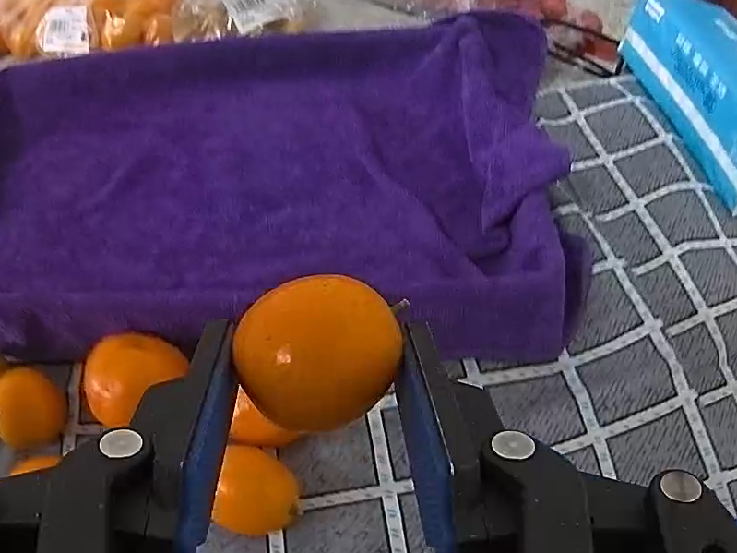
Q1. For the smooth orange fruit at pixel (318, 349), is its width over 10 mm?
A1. Yep

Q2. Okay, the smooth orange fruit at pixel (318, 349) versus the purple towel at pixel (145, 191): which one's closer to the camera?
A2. The smooth orange fruit

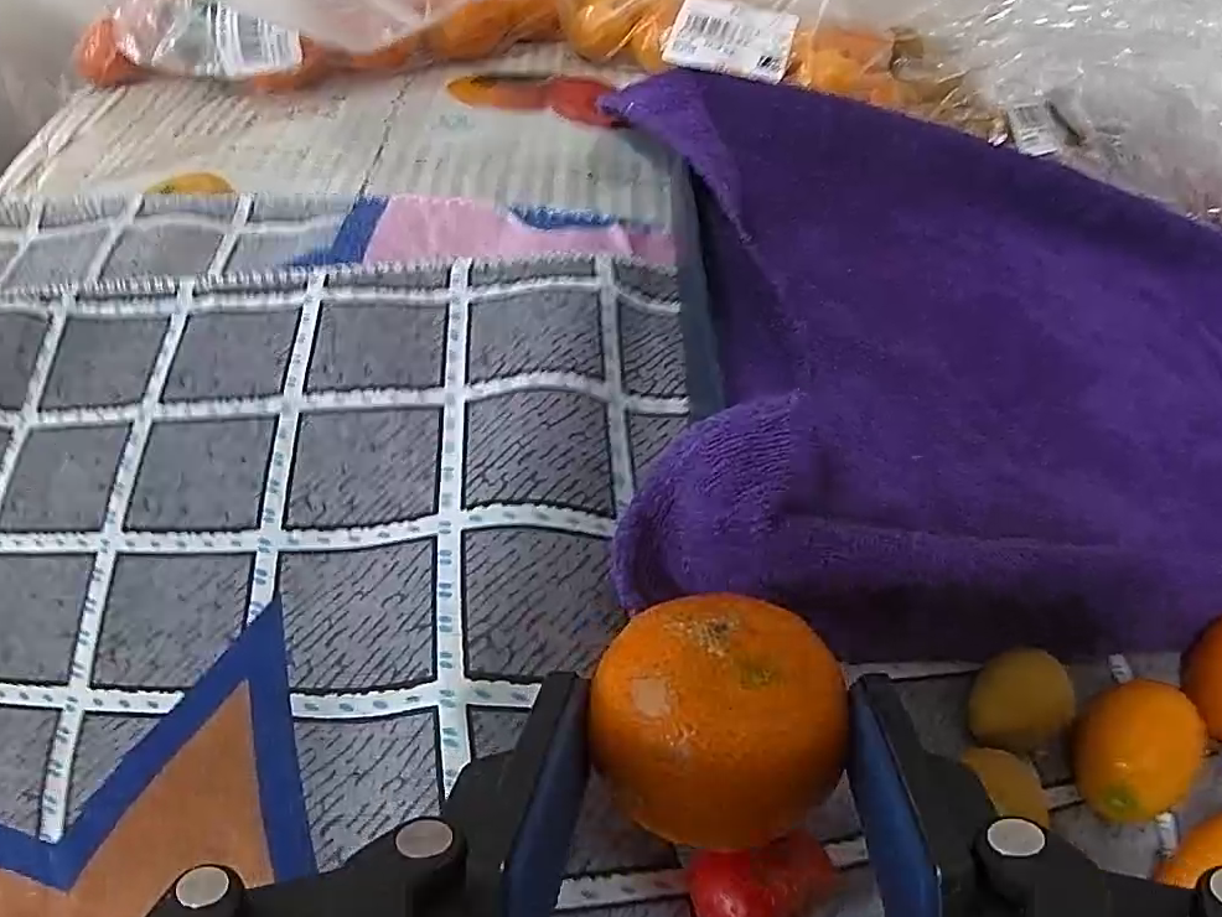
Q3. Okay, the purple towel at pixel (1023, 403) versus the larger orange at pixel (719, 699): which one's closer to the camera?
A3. The larger orange

